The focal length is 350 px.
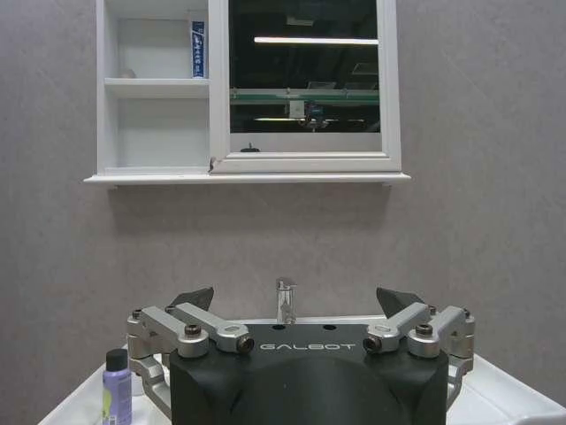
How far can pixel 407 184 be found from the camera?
0.964 meters

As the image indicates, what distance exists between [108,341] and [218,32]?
839 mm

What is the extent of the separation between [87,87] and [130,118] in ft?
0.460

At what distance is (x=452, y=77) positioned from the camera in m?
0.978

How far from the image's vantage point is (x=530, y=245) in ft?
3.242

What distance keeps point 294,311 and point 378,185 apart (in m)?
0.415

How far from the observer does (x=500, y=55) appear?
98.9 cm

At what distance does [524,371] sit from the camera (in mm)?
982

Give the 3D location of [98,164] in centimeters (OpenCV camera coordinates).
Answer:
(-42.9, -12.1, 81.6)

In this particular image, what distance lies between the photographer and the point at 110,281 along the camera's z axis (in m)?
0.908

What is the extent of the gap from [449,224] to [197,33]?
0.858 meters

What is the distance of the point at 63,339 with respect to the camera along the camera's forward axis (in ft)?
2.950

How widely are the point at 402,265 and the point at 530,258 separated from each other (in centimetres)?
38.4

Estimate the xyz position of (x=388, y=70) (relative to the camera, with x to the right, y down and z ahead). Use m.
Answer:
(0.276, -0.361, 0.853)

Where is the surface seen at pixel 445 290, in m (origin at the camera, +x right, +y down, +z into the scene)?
(0.474, 0.216, 0.969)

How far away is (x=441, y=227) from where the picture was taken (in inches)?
38.20

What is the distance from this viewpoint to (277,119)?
0.866 meters

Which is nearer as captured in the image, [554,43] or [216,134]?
[216,134]

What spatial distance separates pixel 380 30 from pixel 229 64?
390 millimetres
